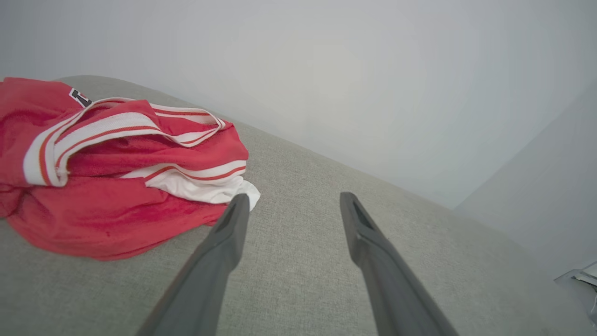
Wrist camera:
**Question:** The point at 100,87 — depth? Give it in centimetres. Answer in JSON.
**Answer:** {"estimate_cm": 34.4}

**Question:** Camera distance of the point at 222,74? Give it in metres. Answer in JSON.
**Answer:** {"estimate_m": 0.508}

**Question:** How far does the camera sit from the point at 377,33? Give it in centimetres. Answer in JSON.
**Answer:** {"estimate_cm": 47.2}

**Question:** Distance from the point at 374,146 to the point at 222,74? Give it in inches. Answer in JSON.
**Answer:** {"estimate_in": 16.7}

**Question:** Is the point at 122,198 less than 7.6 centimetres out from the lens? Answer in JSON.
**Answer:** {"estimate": false}

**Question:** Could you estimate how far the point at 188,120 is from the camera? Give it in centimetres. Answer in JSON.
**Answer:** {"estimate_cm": 25.0}

